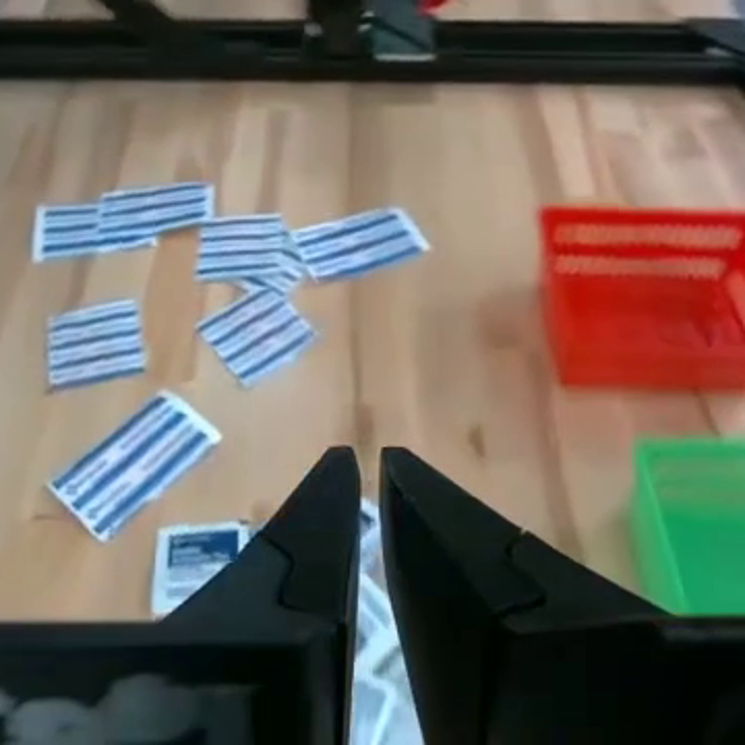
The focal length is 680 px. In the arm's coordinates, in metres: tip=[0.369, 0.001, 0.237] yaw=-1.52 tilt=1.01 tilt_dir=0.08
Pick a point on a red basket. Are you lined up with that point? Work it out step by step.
Red basket: at (686, 309)
Going straight down, the gripper lands at: (363, 736)
Offset right in the image ≈ 0.229 m
Offset up in the image ≈ 0.259 m
Image right, in the arm's axes = (cos(yaw), sin(yaw)) = (cos(-1.52), sin(-1.52)) = (0.051, -0.999)
Image up, in the arm's axes = (-sin(yaw), cos(yaw)) = (0.999, 0.051)
Move = offset right · image right + offset up · image up = 0.229 · (0.051, -0.999) + 0.259 · (0.999, 0.051) = (0.270, -0.216) m
Target = tip + move = (0.369, 0.001) + (0.270, -0.216) = (0.639, -0.215) m
Length of the move = √(0.270² + (-0.216)²) = 0.346 m
Lined up (within 0.02 m)? 0.346 ≥ 0.02, so no
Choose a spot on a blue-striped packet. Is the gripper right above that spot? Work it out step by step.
Blue-striped packet: at (125, 472)
Going straight down, the gripper lands at: (363, 736)
Offset right in the image ≈ -0.131 m
Offset up in the image ≈ 0.134 m
Image right, in the arm's axes = (cos(yaw), sin(yaw)) = (cos(-1.52), sin(-1.52)) = (0.051, -0.999)
Image up, in the arm's axes = (-sin(yaw), cos(yaw)) = (0.999, 0.051)
Move = offset right · image right + offset up · image up = -0.131 · (0.051, -0.999) + 0.134 · (0.999, 0.051) = (0.127, 0.138) m
Target = tip + move = (0.369, 0.001) + (0.127, 0.138) = (0.496, 0.139) m
Length of the move = √(0.127² + 0.138²) = 0.188 m
Lined up (within 0.02 m)? 0.188 ≥ 0.02, so no
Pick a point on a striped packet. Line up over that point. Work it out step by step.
Striped packet: at (94, 334)
Going straight down, the gripper lands at: (363, 736)
Offset right in the image ≈ -0.169 m
Offset up in the image ≈ 0.235 m
Image right, in the arm's axes = (cos(yaw), sin(yaw)) = (cos(-1.52), sin(-1.52)) = (0.051, -0.999)
Image up, in the arm's axes = (-sin(yaw), cos(yaw)) = (0.999, 0.051)
Move = offset right · image right + offset up · image up = -0.169 · (0.051, -0.999) + 0.235 · (0.999, 0.051) = (0.226, 0.181) m
Target = tip + move = (0.369, 0.001) + (0.226, 0.181) = (0.595, 0.182) m
Length of the move = √(0.226² + 0.181²) = 0.290 m
Lined up already (within 0.02 m)? 0.290 ≥ 0.02, so no
